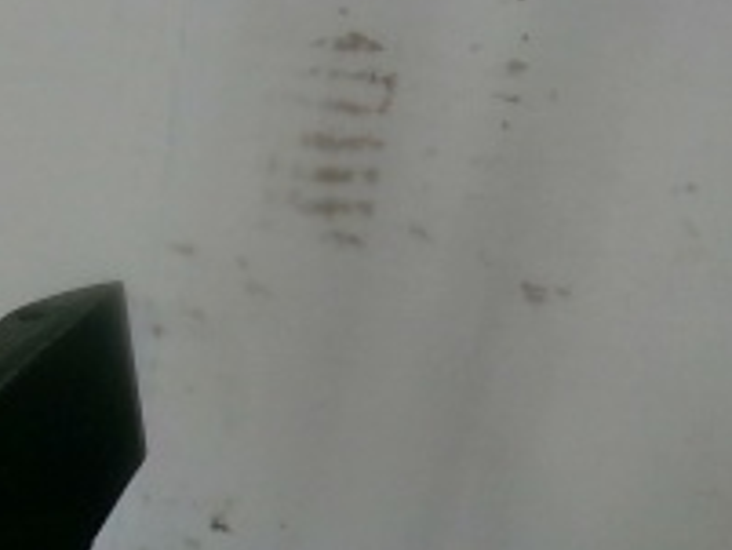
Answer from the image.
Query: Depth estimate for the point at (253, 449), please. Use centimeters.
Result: 29.1
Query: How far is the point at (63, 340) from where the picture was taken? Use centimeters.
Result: 8.4
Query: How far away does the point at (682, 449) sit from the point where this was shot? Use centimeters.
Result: 25.8
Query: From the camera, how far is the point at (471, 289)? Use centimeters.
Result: 27.0
